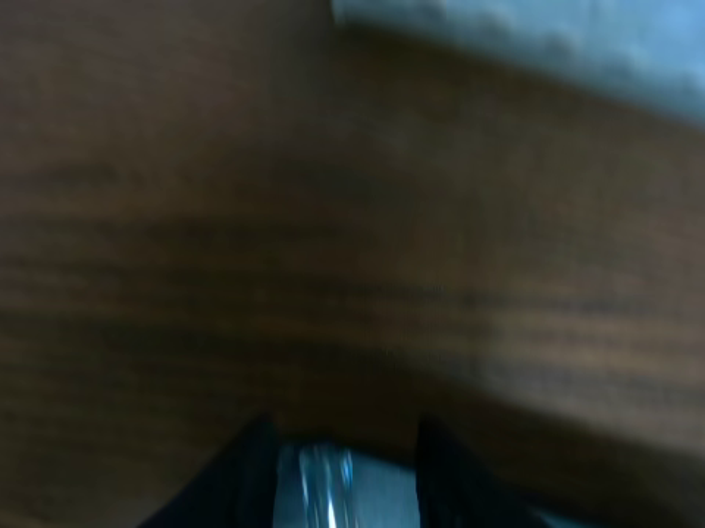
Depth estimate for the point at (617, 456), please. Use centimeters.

16.5 cm

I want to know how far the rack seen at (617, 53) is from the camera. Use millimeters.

161 mm

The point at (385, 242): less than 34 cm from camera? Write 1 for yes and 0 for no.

1

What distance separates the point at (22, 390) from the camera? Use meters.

0.158 m

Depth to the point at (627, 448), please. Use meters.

0.166 m

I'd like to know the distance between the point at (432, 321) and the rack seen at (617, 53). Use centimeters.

11.0 cm

